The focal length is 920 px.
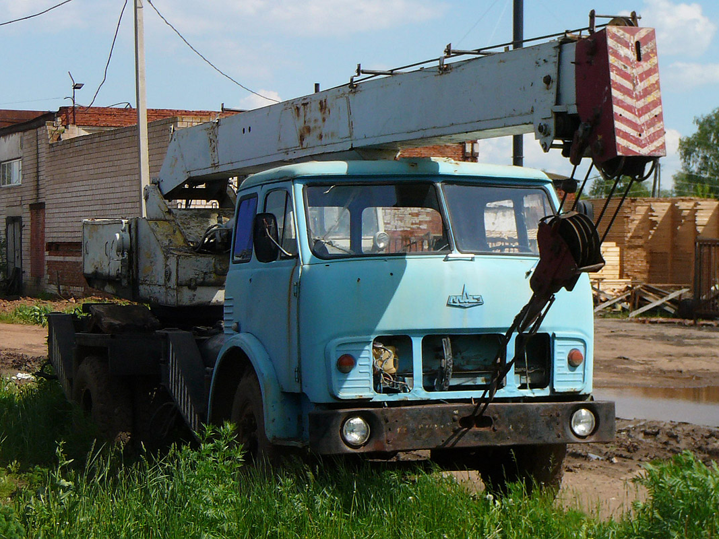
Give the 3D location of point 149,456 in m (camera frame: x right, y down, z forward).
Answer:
(-1.81, 1.62, 7.93)

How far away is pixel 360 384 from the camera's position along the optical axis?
5301 mm

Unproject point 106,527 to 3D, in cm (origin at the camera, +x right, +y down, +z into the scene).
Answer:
(-135, 138, 489)

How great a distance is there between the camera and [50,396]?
9.66 metres

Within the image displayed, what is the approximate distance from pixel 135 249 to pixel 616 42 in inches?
225

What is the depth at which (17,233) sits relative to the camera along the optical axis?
104 ft

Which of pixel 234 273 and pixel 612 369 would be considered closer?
pixel 234 273

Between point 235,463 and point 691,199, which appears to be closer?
point 235,463

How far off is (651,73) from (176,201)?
19.7 ft

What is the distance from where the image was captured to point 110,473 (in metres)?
7.30

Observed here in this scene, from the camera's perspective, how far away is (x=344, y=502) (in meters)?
5.29

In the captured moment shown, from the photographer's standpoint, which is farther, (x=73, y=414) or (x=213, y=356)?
(x=73, y=414)

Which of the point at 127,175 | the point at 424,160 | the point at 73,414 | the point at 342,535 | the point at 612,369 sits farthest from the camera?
the point at 127,175

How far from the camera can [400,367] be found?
215 inches

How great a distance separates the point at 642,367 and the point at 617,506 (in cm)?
879

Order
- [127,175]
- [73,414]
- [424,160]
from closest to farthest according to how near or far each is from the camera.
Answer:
[424,160] < [73,414] < [127,175]

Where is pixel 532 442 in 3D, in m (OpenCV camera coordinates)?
(1.02, 1.02, 5.40)

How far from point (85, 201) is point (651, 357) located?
17.0 m

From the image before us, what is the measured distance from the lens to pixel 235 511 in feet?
16.4

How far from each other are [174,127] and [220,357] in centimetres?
1507

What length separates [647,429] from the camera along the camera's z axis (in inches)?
365

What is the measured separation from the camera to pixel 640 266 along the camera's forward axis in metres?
27.0

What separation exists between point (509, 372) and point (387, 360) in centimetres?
77
